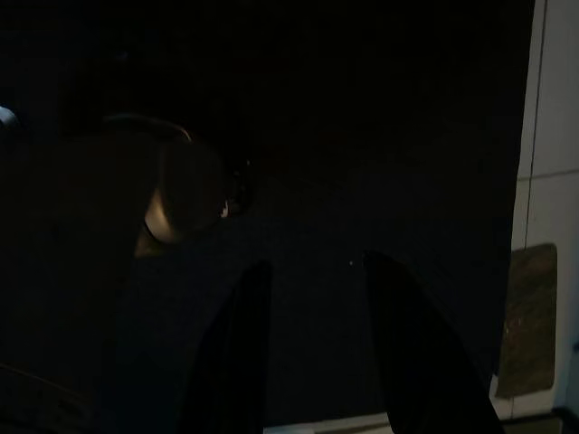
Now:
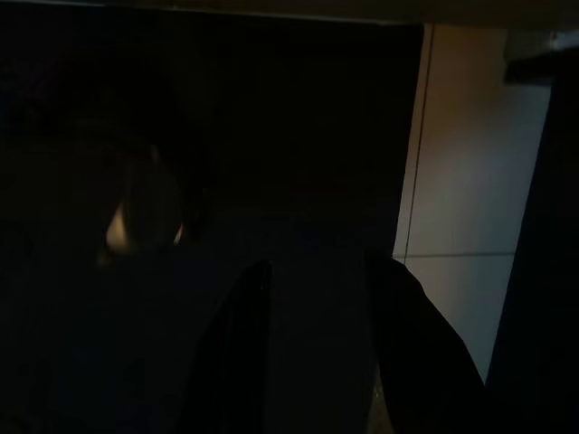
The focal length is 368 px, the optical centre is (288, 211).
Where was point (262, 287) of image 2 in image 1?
on the gripper
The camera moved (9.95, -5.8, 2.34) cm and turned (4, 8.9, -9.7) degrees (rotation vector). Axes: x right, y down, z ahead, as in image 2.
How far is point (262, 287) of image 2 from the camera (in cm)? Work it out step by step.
Same point in image 1: it moves with the camera, so can't triangulate
Depth ≈ 9.3 cm
